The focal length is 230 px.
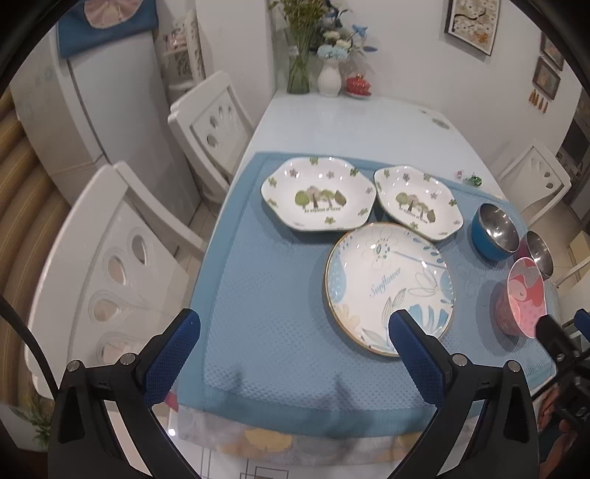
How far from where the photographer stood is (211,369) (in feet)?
0.801

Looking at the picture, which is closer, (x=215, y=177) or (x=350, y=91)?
(x=215, y=177)

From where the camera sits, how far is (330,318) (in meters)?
0.285

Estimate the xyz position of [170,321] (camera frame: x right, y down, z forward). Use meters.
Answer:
(-0.219, 0.136, 0.344)

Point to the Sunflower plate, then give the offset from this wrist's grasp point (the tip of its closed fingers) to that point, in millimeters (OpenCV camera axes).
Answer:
[389,289], offset (138, 29, 167)

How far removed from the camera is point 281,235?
1.180 feet

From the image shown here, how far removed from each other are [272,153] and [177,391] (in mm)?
491

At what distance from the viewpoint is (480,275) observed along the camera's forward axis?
0.313 meters

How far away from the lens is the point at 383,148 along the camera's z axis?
1.729 feet

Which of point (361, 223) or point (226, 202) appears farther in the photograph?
point (226, 202)

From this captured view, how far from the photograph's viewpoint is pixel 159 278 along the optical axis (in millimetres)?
345

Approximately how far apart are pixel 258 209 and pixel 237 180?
108mm

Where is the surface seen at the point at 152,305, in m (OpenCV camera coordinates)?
(-0.236, 0.101, 0.316)

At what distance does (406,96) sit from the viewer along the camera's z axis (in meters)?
0.771

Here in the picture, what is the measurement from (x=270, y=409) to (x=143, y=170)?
3.393 feet

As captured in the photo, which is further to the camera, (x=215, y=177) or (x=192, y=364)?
(x=215, y=177)

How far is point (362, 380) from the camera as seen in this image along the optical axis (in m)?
0.237

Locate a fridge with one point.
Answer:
(100, 122)

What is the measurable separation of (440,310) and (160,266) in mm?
462
